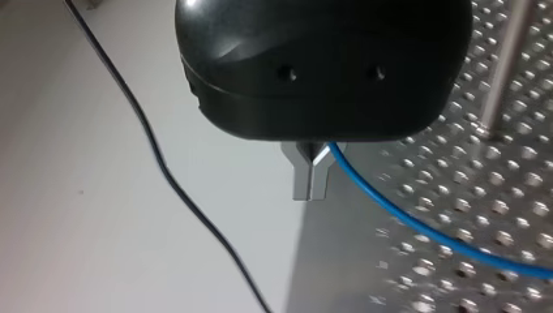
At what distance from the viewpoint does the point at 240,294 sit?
23.3cm

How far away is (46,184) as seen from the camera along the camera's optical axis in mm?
328

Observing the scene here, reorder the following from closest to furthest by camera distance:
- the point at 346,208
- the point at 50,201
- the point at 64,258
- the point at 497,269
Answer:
1. the point at 497,269
2. the point at 346,208
3. the point at 64,258
4. the point at 50,201

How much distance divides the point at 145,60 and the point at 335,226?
0.904 ft

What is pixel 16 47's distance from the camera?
482mm

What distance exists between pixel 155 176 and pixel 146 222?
0.040 m

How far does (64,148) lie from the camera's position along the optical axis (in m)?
0.350

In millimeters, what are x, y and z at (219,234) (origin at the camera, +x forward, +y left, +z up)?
(260, 40, -43)

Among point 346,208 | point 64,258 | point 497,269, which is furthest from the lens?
point 64,258

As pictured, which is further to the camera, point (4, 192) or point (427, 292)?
point (4, 192)

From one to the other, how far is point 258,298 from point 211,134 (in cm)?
14.1

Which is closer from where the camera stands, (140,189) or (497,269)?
(497,269)

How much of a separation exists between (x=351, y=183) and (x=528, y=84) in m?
0.144

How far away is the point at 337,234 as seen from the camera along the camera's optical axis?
0.239 metres

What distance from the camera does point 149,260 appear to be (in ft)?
0.856

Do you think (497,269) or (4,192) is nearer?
(497,269)

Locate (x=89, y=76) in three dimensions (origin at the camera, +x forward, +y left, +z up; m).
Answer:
(0.409, 0.197, 0.095)

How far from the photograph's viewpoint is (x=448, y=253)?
21.8cm

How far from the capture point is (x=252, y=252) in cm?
24.7

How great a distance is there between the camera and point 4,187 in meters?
0.337

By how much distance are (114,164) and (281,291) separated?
0.596 ft

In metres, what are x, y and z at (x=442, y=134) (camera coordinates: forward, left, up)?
(0.266, -0.108, 0.023)

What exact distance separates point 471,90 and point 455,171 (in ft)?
0.237
